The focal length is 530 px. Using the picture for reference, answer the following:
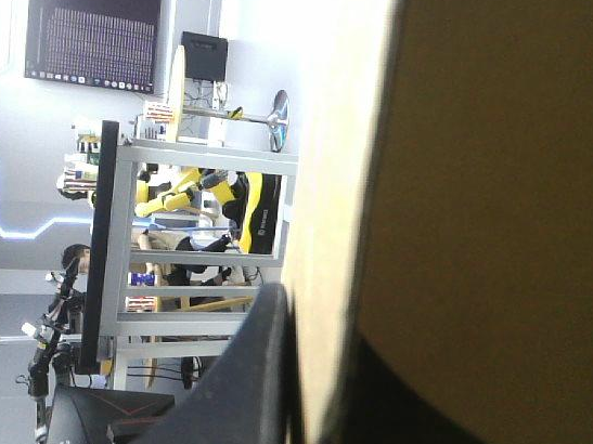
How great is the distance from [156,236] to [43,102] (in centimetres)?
237.8

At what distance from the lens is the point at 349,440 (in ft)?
0.213

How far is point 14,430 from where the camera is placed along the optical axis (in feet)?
12.591

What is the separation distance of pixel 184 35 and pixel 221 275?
2.896 metres

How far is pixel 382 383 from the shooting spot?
0.079 meters

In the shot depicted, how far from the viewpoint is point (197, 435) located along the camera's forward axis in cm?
6.6

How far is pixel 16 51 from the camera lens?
544.6cm

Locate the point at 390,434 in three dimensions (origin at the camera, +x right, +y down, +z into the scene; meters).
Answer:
(0.011, 0.025, 0.066)

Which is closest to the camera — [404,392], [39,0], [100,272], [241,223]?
[404,392]

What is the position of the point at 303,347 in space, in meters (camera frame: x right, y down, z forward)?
(0.001, 0.024, 0.104)

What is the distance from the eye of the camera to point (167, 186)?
3.548 meters

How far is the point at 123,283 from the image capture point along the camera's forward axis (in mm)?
1826

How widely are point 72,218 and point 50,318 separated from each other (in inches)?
170.36

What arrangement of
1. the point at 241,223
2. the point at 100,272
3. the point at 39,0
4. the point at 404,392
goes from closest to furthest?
the point at 404,392
the point at 100,272
the point at 241,223
the point at 39,0

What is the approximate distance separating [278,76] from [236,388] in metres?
3.791

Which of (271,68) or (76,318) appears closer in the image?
(76,318)

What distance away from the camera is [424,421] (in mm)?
69

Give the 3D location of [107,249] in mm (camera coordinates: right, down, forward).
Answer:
(-610, 88, 1749)

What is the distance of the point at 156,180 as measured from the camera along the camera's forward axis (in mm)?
3554

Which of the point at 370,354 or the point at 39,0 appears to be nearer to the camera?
the point at 370,354

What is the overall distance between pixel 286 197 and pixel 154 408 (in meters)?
1.644

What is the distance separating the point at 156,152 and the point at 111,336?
2.101 feet

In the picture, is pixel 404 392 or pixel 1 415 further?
pixel 1 415
